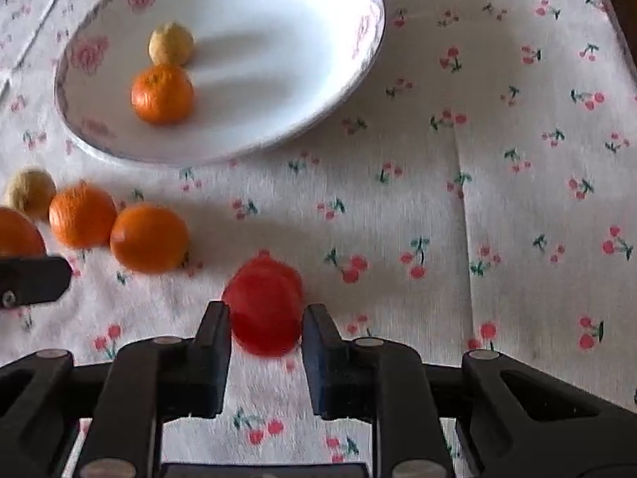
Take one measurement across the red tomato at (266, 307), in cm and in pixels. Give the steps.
True span ≈ 2.9 cm
Opposite edges: (251, 258), (282, 356)
Span in pixels = √((282 - 251)² + (356 - 258)²) = 103 px
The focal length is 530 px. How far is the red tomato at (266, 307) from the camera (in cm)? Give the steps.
Depth = focal length · true span / span in pixels = 530 · 2.9 / 103 = 14.9 cm
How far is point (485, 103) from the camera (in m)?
0.247
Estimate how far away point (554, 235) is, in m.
0.203
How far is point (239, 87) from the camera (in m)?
0.280
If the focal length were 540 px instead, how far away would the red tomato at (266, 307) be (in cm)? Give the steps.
Depth = focal length · true span / span in pixels = 540 · 2.9 / 103 = 15.2 cm
